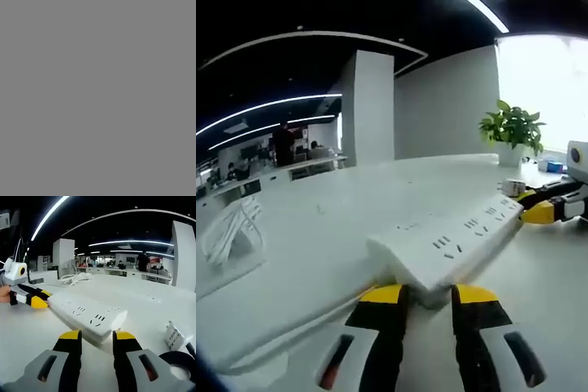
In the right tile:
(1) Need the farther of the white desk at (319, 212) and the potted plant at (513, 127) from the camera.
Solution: The potted plant is further away.
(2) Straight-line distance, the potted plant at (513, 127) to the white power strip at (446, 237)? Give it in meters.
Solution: About 0.809 m apart.
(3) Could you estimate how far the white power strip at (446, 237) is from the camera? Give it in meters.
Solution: That's 0.139 m.
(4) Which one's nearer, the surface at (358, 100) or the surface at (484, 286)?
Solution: The surface at (484, 286) sits closer.
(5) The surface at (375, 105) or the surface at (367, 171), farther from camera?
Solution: The surface at (375, 105) is more distant.
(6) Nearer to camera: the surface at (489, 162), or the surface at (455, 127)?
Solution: The closer one is the surface at (489, 162).
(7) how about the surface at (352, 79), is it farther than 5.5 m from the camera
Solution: No.
